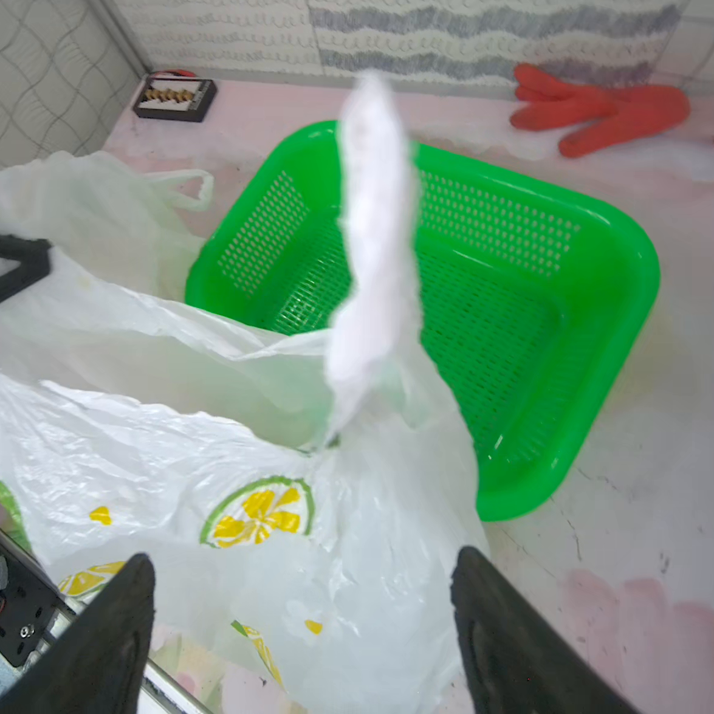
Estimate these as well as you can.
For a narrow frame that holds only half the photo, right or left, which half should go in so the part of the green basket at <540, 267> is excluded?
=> left
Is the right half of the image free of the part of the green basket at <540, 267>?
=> no
